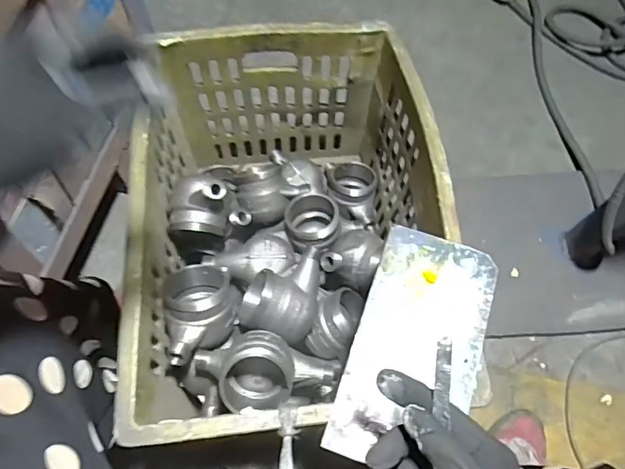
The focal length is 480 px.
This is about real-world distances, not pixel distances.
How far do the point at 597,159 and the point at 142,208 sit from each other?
850mm

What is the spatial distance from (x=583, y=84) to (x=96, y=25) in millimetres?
958

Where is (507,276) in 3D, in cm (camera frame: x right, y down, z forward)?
(34.0, 7.4, 83.3)

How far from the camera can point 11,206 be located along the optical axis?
1.913ft

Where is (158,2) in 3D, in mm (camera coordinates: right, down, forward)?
(-378, -571, 1173)

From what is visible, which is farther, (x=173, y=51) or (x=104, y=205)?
(x=104, y=205)

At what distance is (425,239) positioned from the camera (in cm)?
52.9

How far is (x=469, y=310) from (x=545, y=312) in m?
0.394

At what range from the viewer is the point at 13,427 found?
1.099 feet

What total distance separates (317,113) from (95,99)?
59.5cm

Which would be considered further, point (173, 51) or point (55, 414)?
point (173, 51)

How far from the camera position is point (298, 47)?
2.257 feet

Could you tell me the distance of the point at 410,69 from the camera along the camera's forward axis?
63.6 centimetres

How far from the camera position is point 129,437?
444mm

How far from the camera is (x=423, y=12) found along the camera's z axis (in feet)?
3.682

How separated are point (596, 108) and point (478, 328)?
75.8 cm

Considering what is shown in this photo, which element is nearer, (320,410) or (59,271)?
(320,410)

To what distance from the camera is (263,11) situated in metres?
1.130

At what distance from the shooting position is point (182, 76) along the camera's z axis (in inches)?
28.31

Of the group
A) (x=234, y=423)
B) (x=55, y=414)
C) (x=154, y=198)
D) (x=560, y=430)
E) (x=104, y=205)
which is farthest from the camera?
(x=104, y=205)

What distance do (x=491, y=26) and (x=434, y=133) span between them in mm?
649

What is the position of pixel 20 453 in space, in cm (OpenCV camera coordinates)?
(-20.2, 15.2, 33.0)

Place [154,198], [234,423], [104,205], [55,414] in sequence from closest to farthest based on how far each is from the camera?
[55,414]
[234,423]
[154,198]
[104,205]
